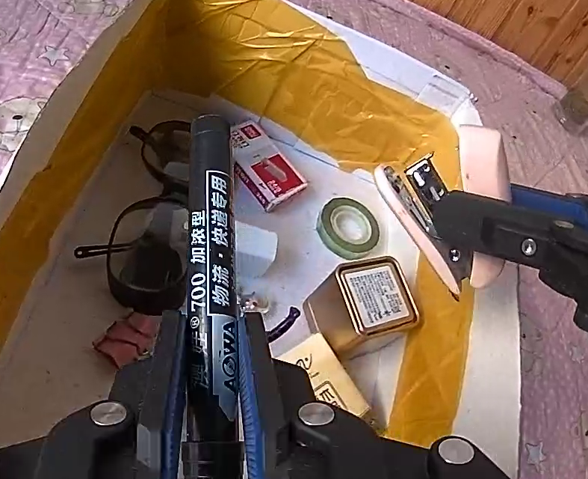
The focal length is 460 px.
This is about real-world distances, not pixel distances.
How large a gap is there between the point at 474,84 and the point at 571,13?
272 mm

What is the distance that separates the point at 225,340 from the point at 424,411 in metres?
0.169

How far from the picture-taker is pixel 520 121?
1.928 ft

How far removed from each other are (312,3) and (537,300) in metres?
0.432

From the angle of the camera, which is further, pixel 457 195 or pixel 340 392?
pixel 340 392

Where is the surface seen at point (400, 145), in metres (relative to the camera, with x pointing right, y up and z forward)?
(0.086, 0.073, 0.354)

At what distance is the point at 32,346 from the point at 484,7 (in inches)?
28.74

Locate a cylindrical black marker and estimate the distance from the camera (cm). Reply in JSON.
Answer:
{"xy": [208, 269], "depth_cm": 12.4}

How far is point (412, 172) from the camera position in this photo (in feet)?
0.550

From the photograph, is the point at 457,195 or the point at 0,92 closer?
the point at 457,195

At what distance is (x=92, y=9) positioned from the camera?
14.81 inches

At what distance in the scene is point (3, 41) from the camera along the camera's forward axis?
12.51 inches

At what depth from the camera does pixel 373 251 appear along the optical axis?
13.77 inches

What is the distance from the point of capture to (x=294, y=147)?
0.374 meters

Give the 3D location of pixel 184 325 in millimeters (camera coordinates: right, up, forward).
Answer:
(-27, -22, 111)

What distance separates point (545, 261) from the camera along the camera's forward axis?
0.415 feet

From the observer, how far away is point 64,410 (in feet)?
0.691

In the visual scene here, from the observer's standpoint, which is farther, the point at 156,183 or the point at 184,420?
the point at 156,183
